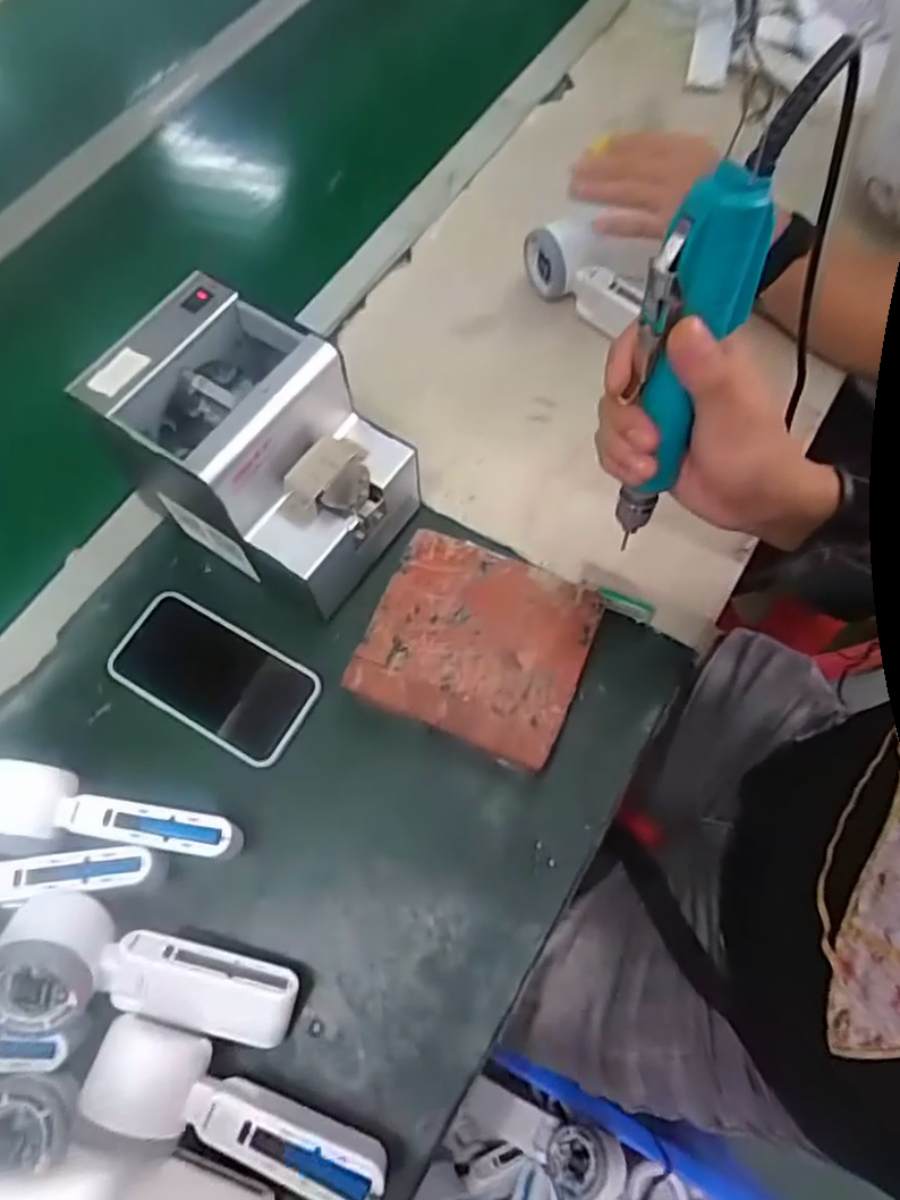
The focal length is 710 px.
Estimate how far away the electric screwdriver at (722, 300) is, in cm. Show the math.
Opposite edges: (851, 36), (623, 545)
Real span across the line of sight ≈ 27.8 cm
Apparent span = √((851 − 623)² + (545 − 36)²) = 558 px
Depth = focal length × real span ÷ apparent span = 710 × 27.8 ÷ 558 = 35.4 cm
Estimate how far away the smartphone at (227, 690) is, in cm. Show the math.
Opposite edges: (133, 625), (298, 730)
Real span across the line of sight ≈ 14.0 cm
Apparent span = √((298 − 133)² + (730 − 625)²) = 196 px
Depth = focal length × real span ÷ apparent span = 710 × 14.0 ÷ 196 = 50.7 cm
